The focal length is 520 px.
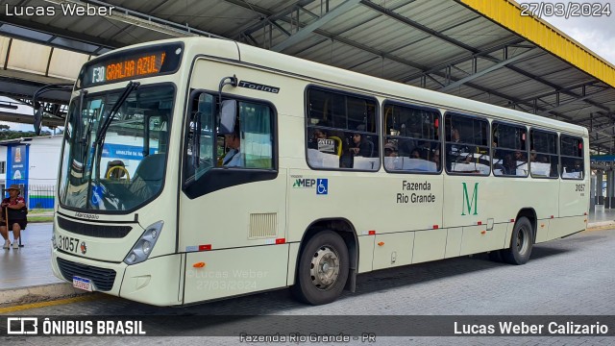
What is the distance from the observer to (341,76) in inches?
280

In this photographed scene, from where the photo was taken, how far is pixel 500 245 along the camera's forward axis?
10141mm

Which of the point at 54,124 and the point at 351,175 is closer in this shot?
the point at 351,175

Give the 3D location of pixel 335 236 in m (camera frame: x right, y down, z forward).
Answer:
(0.38, 0.85, 6.96)

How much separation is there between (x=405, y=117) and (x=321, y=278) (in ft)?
9.27

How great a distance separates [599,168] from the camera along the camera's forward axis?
111ft

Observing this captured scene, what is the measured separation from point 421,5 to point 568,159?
196 inches

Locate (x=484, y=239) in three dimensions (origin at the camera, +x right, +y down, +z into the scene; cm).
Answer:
(326, 123, 963)

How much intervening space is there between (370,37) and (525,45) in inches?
189

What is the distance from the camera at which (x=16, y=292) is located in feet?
21.8

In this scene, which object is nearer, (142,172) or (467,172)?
(142,172)

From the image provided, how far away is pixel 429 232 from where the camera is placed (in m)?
8.33

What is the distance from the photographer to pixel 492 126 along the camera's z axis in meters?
9.91

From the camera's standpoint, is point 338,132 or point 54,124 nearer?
point 338,132

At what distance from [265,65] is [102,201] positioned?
7.85 ft

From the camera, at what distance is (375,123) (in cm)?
749

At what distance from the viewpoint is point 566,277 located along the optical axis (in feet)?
30.6

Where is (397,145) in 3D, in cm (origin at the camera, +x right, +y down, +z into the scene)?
(134, -41, 783)

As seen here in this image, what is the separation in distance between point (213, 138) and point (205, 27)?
24.5 feet

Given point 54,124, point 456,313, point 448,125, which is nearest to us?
point 456,313

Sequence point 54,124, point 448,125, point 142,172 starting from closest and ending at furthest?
point 142,172 < point 448,125 < point 54,124

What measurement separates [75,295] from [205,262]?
2.80 meters

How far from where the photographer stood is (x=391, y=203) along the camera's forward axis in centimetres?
766
